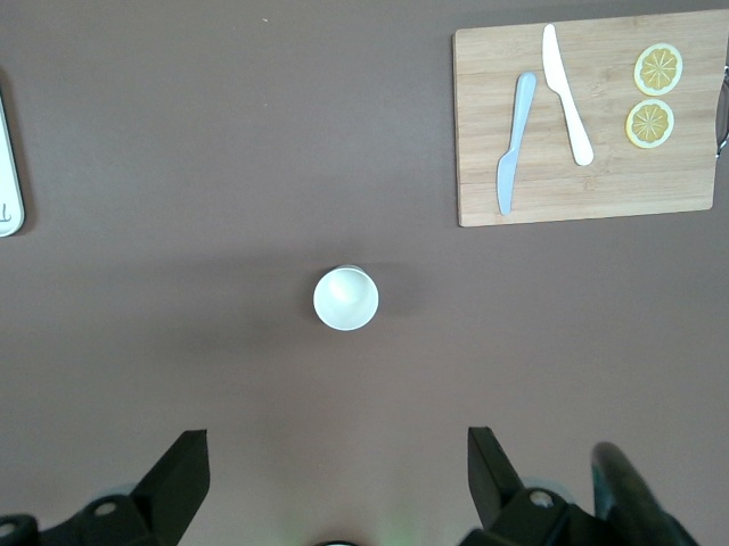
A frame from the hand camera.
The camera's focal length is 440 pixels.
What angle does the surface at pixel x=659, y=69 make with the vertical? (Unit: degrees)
88°.

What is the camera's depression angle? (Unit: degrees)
79°.

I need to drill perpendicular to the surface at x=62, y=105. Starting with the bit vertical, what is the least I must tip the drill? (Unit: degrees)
0°.

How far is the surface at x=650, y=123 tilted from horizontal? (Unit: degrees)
2°.

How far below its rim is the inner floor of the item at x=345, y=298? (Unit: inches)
2.7 inches.

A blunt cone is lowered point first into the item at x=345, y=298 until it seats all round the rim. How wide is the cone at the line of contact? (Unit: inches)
2.6 inches.

